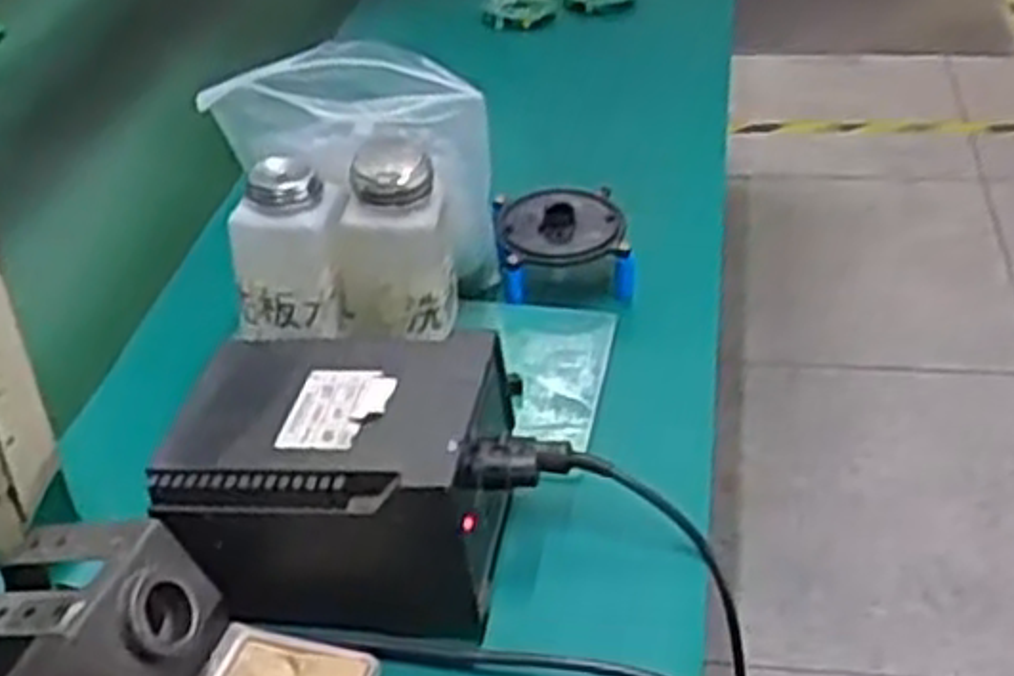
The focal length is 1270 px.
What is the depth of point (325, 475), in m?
0.538
